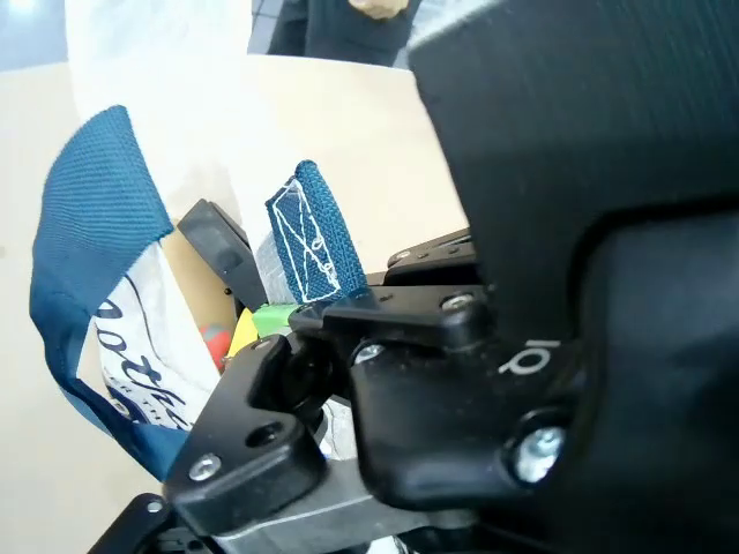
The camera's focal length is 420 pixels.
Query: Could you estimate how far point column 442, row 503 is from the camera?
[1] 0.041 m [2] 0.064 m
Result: 1
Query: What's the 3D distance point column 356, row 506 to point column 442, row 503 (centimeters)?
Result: 1.1 cm.
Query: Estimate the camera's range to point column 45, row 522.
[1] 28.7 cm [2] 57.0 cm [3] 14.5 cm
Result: 1
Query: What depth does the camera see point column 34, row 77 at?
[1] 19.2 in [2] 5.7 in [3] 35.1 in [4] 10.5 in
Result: 4
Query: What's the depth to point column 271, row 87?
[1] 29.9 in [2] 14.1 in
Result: 2
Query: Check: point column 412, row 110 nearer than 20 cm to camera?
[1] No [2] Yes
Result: 1
